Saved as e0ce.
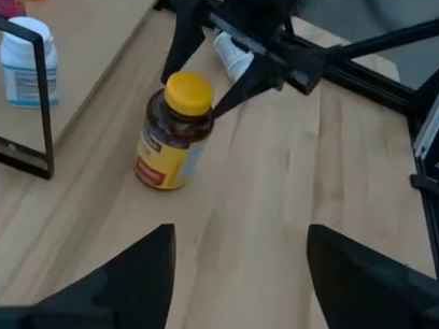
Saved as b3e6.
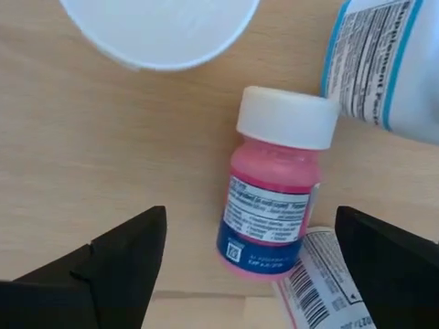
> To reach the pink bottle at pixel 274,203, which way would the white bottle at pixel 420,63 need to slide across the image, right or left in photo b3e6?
Left
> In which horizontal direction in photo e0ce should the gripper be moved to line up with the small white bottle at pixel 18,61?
Left
